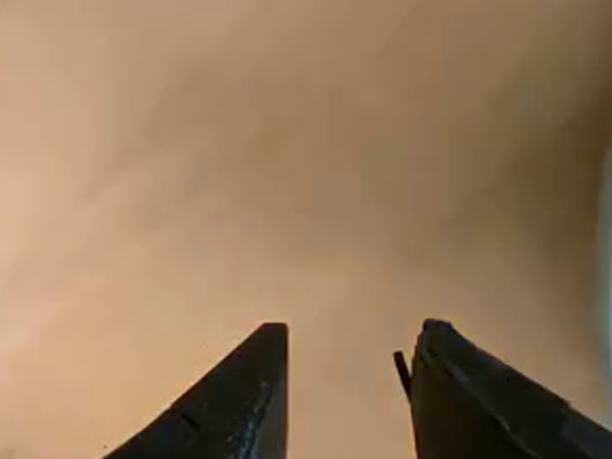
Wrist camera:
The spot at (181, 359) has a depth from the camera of 14 cm.
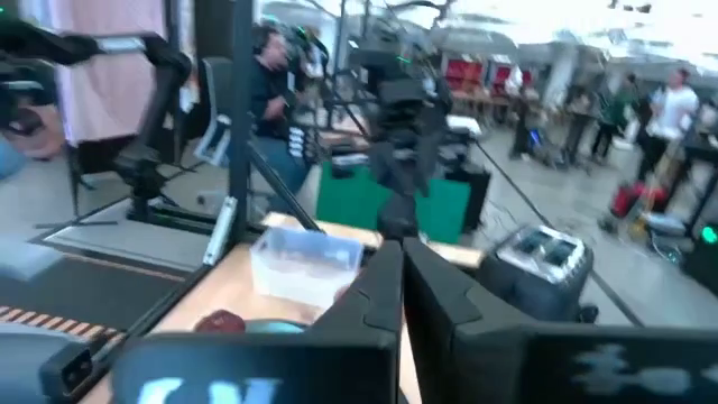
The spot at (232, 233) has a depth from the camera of 85 cm.
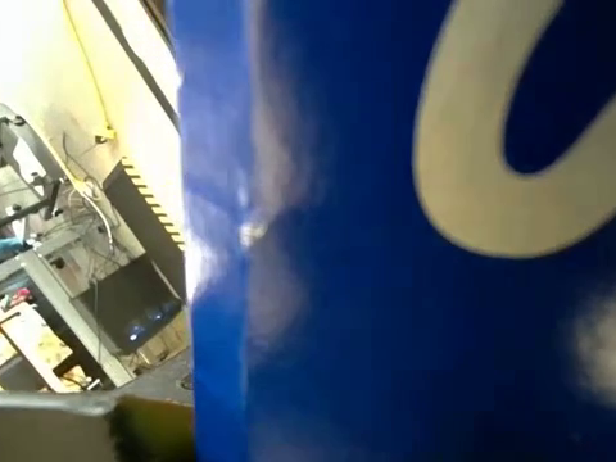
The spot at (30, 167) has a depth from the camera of 273 cm.
